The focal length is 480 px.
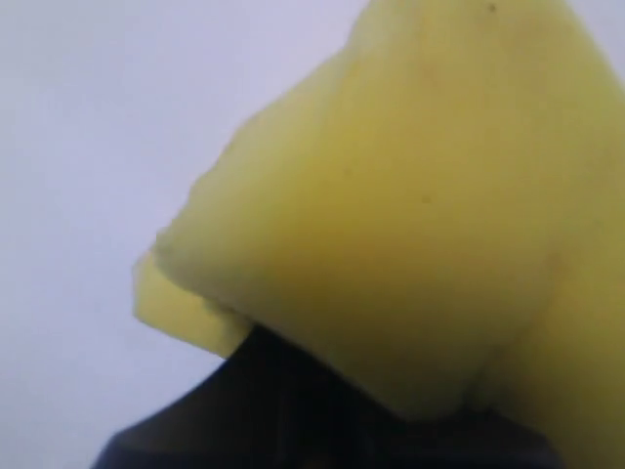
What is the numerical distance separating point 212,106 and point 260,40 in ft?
0.063

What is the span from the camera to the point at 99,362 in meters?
0.182

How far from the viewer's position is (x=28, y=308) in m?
0.179

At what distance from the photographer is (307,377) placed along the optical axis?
0.251 feet

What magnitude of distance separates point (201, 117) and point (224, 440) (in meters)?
0.074

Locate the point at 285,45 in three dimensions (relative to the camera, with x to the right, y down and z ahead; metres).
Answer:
(-0.005, -0.033, 0.094)

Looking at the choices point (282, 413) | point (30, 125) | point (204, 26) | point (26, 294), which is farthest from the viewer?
point (26, 294)

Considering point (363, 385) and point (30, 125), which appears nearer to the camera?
point (363, 385)

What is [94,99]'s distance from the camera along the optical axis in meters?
0.117

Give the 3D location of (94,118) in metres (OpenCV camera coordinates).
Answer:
(-0.054, -0.023, 0.120)

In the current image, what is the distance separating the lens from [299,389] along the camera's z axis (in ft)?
0.233

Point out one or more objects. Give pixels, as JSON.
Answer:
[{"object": "sponge", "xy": [410, 216]}]

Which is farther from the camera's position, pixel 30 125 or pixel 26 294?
pixel 26 294

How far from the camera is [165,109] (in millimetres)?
111

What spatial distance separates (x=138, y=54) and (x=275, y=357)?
0.072 m

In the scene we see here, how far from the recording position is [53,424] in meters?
0.225

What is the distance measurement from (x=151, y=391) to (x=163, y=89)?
120mm

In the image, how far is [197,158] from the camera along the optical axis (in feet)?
0.379
